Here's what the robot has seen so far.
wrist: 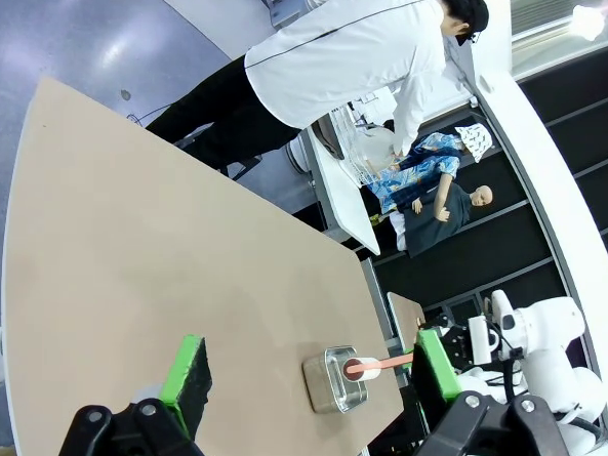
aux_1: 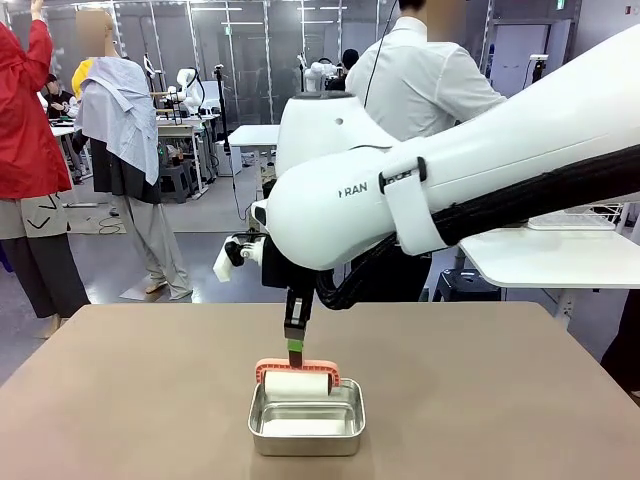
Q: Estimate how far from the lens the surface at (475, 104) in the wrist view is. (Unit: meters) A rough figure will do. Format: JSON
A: {"estimate_m": 3.23}
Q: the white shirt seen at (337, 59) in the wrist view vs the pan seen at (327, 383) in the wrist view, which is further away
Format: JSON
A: {"estimate": "white shirt"}
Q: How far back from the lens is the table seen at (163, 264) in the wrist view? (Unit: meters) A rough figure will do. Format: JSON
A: {"estimate_m": 0.46}
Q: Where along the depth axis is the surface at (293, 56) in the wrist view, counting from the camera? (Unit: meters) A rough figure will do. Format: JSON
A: {"estimate_m": 1.13}
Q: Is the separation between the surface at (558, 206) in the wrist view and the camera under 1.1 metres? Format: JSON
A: {"estimate": false}
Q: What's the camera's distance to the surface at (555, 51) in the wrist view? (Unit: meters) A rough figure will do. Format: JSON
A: {"estimate_m": 2.76}
